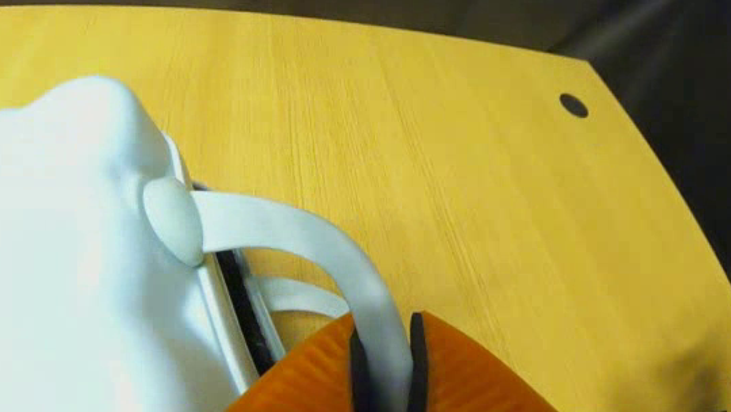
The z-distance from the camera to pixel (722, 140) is 78.7 cm.
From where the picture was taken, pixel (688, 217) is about 53.2 cm away.
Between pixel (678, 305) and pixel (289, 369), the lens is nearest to pixel (289, 369).
